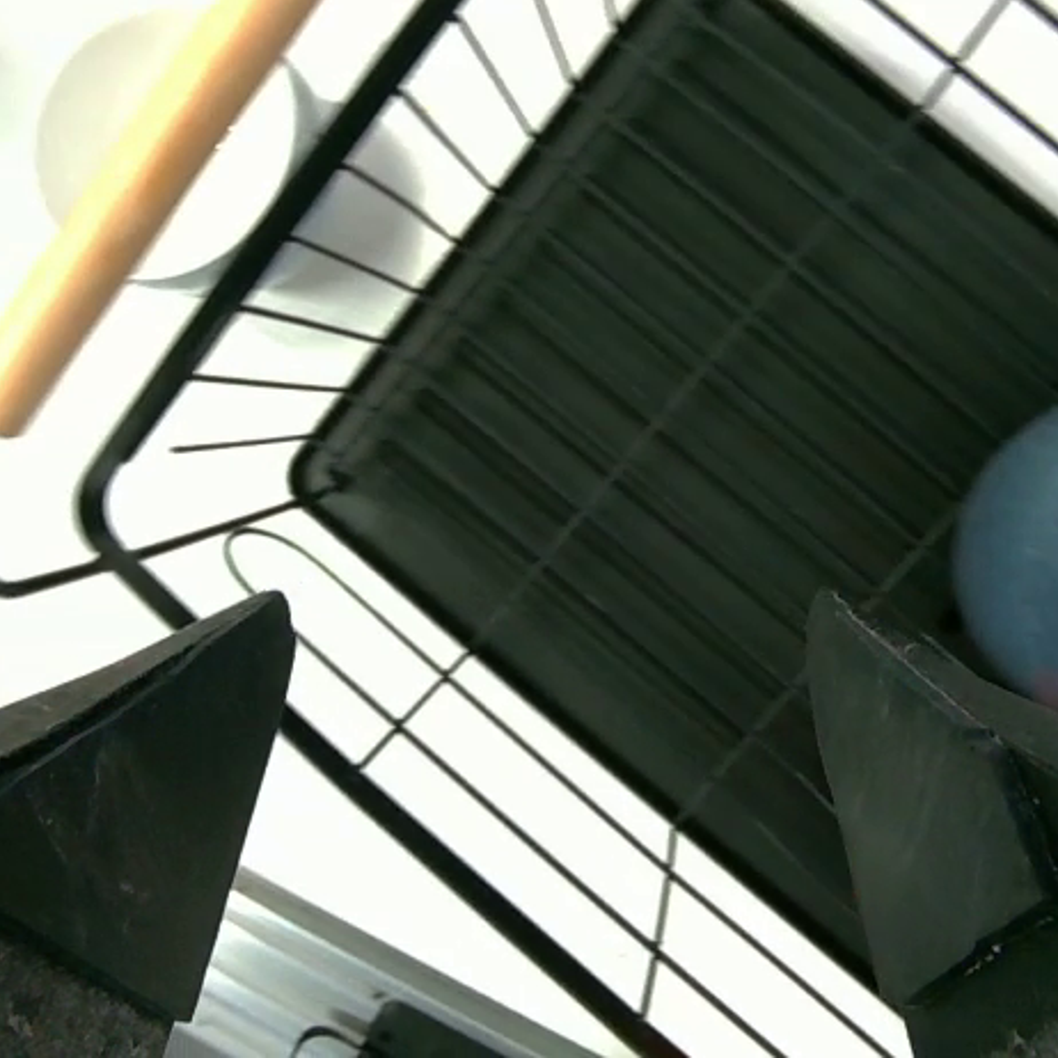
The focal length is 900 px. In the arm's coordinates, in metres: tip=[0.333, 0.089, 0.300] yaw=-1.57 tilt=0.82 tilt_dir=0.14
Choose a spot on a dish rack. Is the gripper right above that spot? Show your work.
Dish rack: at (582, 417)
Spot straight below the gripper: (659, 506)
Gap right in the picture: about -0.034 m
Gap up in the picture: about 0.039 m
Picture right, in the arm's axes = (cos(yaw), sin(yaw)) = (cos(-1.57), sin(-1.57)) = (0.001, -1.000)
Picture up, in the arm's axes = (-sin(yaw), cos(yaw)) = (1.000, 0.001)
Move = gap right * picture right + gap up * picture up = -0.034 * (0.001, -1.000) + 0.039 * (1.000, 0.001) = (0.039, 0.034) m
Goal = tip + move = (0.333, 0.089) + (0.039, 0.034) = (0.372, 0.123) m
Distance to move = sqrt(0.039^2 + 0.034^2) = 0.052 m
Lined up (within 0.02 m)? 0.052 >= 0.02, so no
